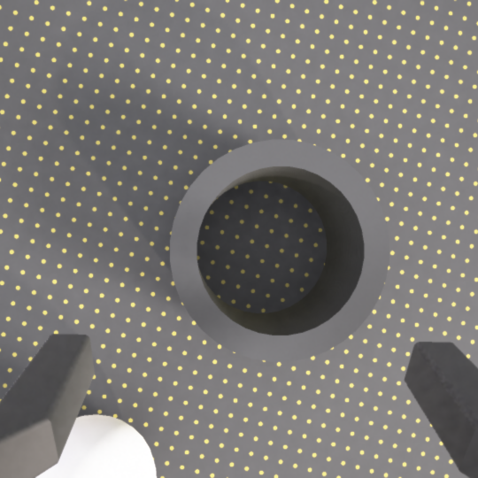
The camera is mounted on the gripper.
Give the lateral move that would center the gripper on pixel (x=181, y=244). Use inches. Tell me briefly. 0.9 inches left.
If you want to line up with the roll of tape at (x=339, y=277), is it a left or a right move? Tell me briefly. The roll of tape? right.
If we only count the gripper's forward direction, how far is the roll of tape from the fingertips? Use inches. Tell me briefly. Approximately 3.8 inches.
